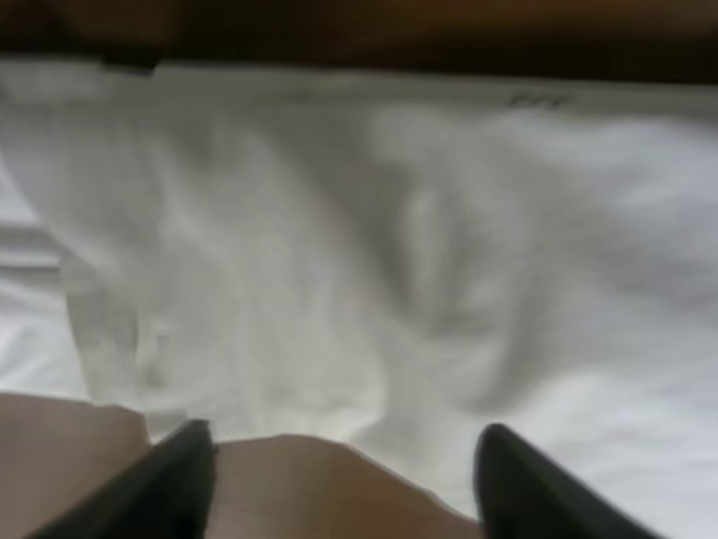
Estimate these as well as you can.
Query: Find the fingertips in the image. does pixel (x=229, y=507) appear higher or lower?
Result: Lower.
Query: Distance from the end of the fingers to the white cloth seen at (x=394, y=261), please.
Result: 7.3 cm.
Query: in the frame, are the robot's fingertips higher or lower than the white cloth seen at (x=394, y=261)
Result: Lower.
